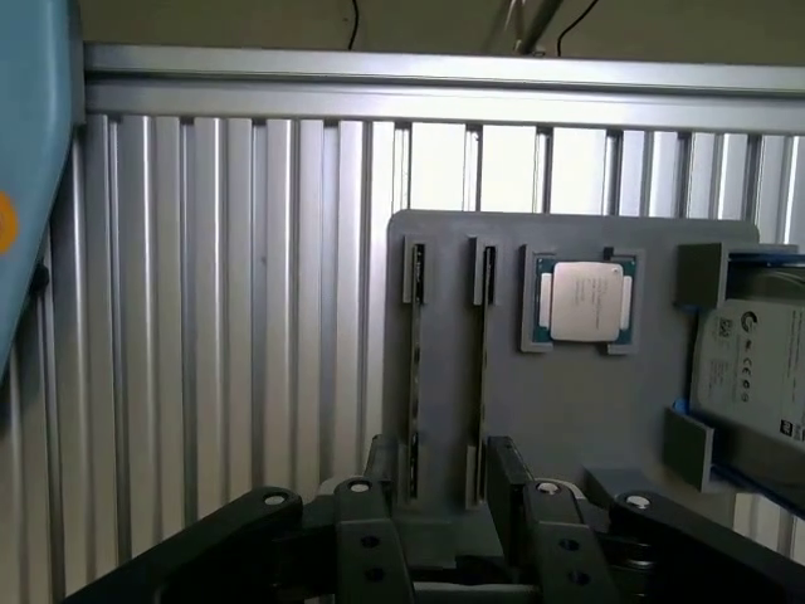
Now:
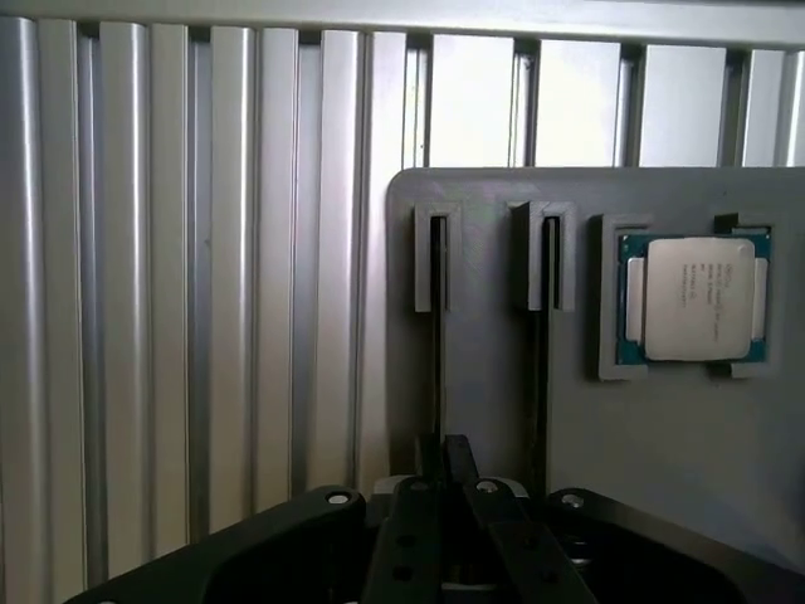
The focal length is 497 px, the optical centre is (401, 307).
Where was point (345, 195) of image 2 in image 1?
[355, 230]
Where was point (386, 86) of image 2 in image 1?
[382, 157]
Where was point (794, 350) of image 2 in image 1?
[656, 333]
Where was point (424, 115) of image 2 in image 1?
[407, 176]
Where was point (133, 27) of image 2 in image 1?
[216, 120]
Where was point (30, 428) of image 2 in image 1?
[146, 384]
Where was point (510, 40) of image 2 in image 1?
[463, 126]
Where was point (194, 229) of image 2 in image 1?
[255, 252]
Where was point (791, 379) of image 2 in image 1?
[654, 352]
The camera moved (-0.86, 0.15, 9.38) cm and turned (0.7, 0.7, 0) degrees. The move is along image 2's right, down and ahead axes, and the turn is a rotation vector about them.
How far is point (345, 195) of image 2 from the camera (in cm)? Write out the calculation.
Match in image 1: (355, 230)
Lens distortion: small
Corrected for the turn = (355, 230) rotated by (-0.7, -0.7, 0) degrees = (349, 236)
Parallax in y = 236 − 195 = 41 px
Pixels from centre = 236 − 307 = -71 px
Depth = (focal length × move down − pixels from centre × move ahead) / parallax = (497 × 0.15 − (-71) × 9.38) / 41 = (74.55 − (-665.98)) / 41 = 740.53 / 41 = 18.1 cm
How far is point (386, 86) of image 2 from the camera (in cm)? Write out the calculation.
Match in image 1: (382, 157)
Lens distortion: small
Corrected for the turn = (382, 157) rotated by (-0.7, -0.7, 0) degrees = (376, 164)
Parallax in y = 164 − 86 = 78 px
Pixels from centre = 164 − 307 = -143 px
Depth = (focal length × move down − pixels from centre × move ahead) / parallax = (497 × 0.15 − (-143) × 9.38) / 78 = (74.55 − (-1341.34)) / 78 = 1415.89 / 78 = 18.2 cm
